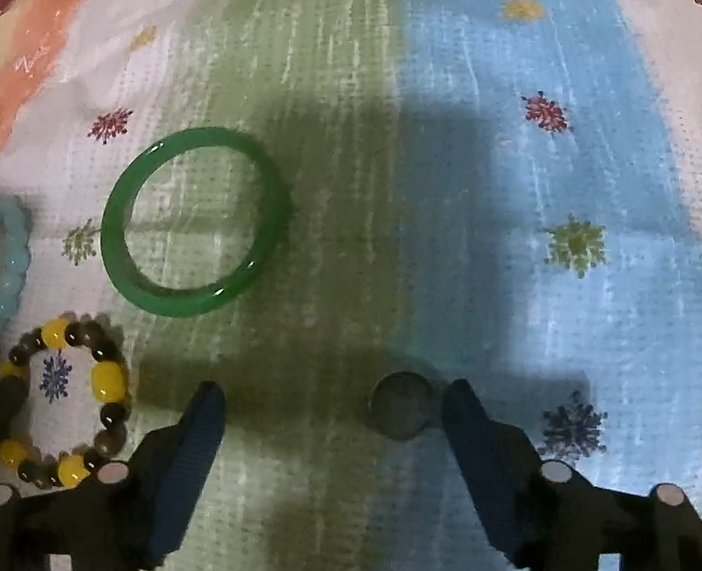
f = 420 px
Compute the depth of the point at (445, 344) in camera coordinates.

It's about 12.1 cm away.

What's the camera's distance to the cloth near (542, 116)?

Roughly 13.9 cm.

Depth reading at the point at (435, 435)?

Looks like 11.5 cm.

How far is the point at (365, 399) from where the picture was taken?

It's about 12.0 cm away.

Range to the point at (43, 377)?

Around 13.4 cm.

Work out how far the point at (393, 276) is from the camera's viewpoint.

Around 12.9 cm.

